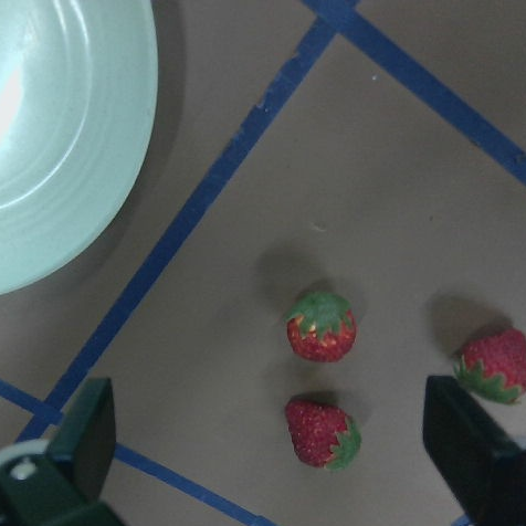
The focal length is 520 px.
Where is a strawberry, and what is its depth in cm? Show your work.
Pixel: (494, 369)
Opposite edges: (485, 338), (505, 402)
Apparent span = √((505 - 485)² + (402 - 338)²) = 67 px
Actual span ≈ 3.0 cm
Depth = focal length · actual span / apparent span = 520 · 3.0 / 67 = 23.3 cm
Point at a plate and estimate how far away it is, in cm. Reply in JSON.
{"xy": [11, 109], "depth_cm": 20.9}
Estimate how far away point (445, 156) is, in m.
0.221
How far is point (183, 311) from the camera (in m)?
0.251
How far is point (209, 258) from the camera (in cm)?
24.0
